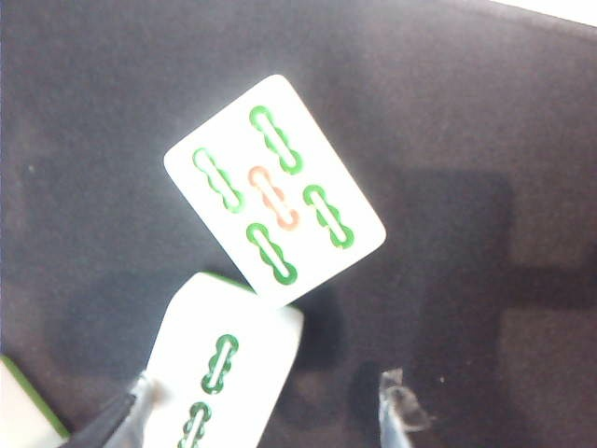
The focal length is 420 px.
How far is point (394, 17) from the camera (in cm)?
10.5
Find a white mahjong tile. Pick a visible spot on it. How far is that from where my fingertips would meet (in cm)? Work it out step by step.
Where the fingertips would meet: at (265, 395), depth ≈ 9.5 cm
White mahjong tile: at (257, 170), depth ≈ 9.3 cm
Forward = object depth − fingertip depth = 9.3 − 9.5 = -0.2 cm
Right of the fingertips ≈ -0.1 cm
Down from the fingertips ≈ -5.0 cm
Straight-line distance = √(forward² + right² + down²) = √((-0.2)² + (-0.1)² + (-5.0)²) = 5.0 cm
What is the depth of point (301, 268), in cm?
9.8
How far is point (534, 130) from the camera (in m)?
0.108
